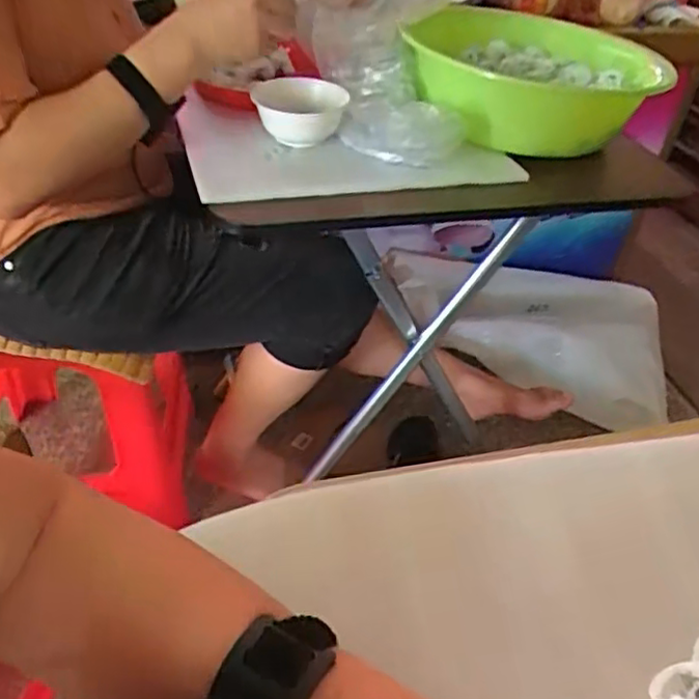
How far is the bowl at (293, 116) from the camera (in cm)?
83.6
